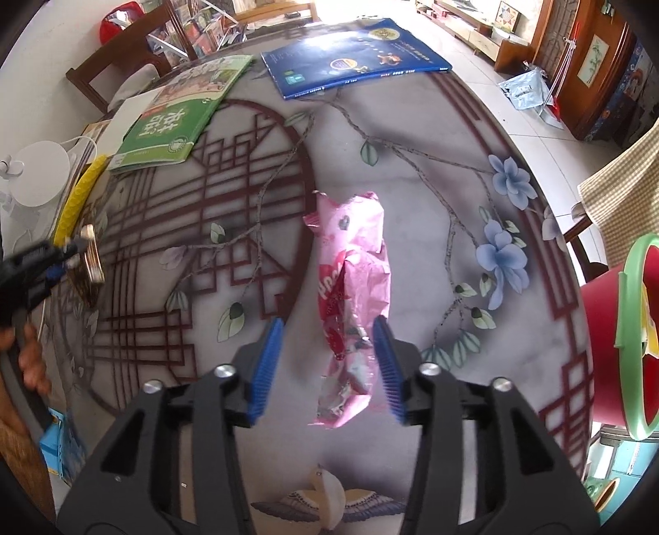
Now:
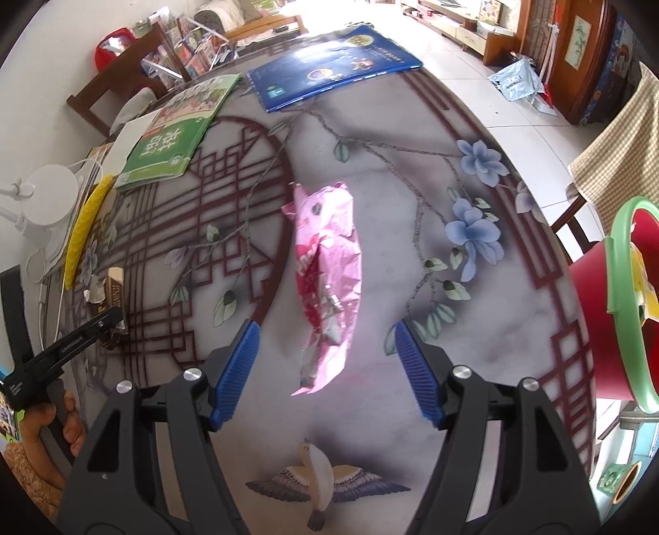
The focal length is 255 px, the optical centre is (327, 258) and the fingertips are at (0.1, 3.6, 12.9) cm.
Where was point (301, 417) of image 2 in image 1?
[315, 444]
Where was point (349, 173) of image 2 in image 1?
[377, 178]
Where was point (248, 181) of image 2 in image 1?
[260, 176]
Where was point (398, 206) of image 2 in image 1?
[430, 222]
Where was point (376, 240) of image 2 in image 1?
[405, 258]
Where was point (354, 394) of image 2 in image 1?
[373, 421]
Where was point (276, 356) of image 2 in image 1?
[290, 381]
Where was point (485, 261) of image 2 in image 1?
[512, 289]
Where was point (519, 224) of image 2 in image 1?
[544, 251]
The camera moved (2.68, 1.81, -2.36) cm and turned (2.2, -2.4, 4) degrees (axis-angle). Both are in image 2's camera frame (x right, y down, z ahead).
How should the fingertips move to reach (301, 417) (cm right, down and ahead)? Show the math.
In image 1: (315, 444)
Lens distortion: too large to triangulate
Depth: about 16.4 cm
Right of the camera: about -2.0 cm
Down from the camera: about 12.1 cm
From the fingertips = (right, down, depth) - fingertips = (-2.0, 12.1, 16.4) - (0.1, 3.6, 12.9) = (-2.1, 8.5, 3.5) cm
Would the fingertips close on that exact spot? no
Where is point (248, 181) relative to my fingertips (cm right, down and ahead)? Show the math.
In image 1: (260, 176)
Lens distortion: too large to triangulate
Depth: about 25.6 cm
Right of the camera: about -8.6 cm
Down from the camera: about -8.3 cm
From the fingertips = (right, down, depth) - fingertips = (-8.6, -8.3, 25.6) - (0.1, 3.6, 12.9) = (-8.7, -11.9, 12.7) cm
Would the fingertips close on that exact spot? no
